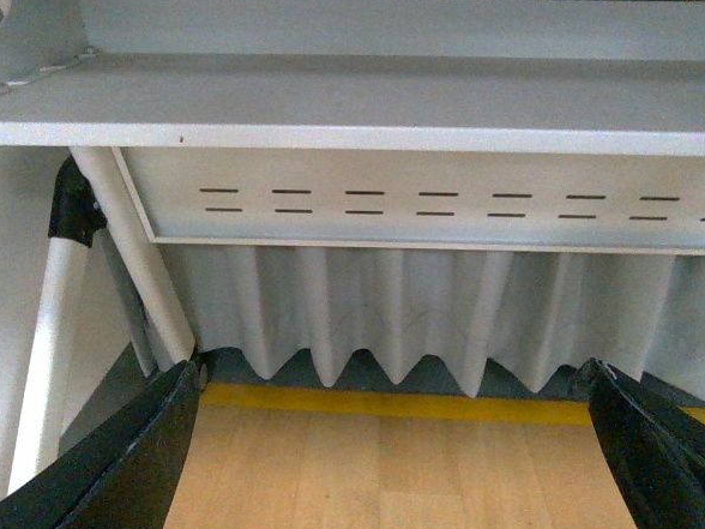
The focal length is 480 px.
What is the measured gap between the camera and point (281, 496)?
65.7cm

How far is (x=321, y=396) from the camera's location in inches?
30.54

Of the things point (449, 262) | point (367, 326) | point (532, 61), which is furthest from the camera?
point (367, 326)

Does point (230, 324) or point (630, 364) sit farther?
point (230, 324)

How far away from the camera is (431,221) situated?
2.004 feet

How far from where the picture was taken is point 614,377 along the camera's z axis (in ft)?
0.298

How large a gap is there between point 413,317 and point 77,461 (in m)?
0.691

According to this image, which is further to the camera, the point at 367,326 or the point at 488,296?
the point at 367,326

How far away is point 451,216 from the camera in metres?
0.602

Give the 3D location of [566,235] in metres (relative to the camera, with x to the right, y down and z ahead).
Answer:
(0.275, -0.037, 0.620)

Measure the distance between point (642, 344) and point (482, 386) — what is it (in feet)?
0.864

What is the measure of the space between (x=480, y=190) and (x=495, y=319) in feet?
0.896

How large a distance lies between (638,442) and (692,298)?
0.739 meters

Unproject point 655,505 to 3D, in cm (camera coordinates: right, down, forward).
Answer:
(5.0, 4.0, 8.0)

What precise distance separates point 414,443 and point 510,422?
15.7 centimetres

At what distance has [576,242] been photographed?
0.630 m

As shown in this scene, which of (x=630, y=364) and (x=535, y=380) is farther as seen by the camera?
(x=535, y=380)

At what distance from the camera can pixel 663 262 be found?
0.655 m

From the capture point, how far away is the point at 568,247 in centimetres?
62.6

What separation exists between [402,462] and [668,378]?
0.381 m

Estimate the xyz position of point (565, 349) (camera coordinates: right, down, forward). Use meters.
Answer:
(0.326, 0.130, 0.737)

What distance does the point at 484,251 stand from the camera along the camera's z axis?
64.7 cm

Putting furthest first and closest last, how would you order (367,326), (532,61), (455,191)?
(367,326)
(455,191)
(532,61)
